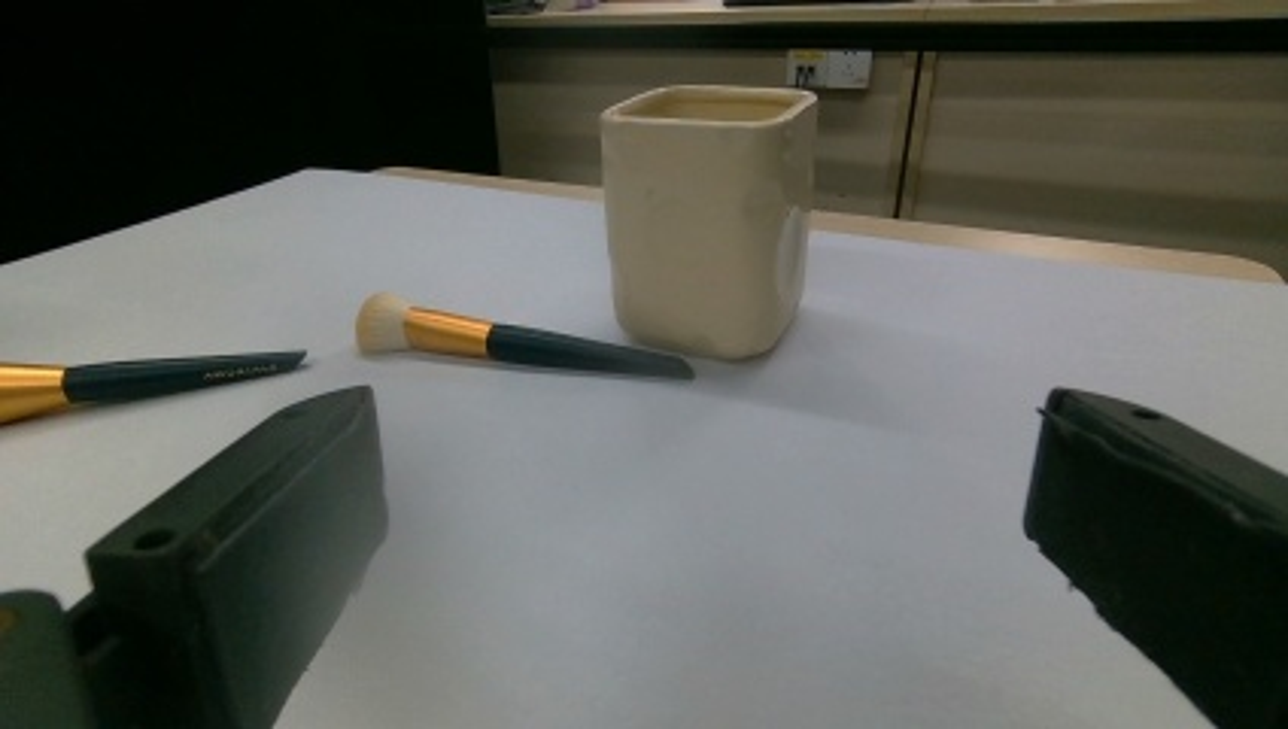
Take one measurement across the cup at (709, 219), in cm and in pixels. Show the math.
True size ≈ 13.4 cm
Endpoints: (709, 86), (709, 356)
Size in the image = 356 - 86 = 270 px
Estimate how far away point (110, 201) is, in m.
0.935
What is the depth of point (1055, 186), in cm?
131.6
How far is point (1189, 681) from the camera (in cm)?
6.2
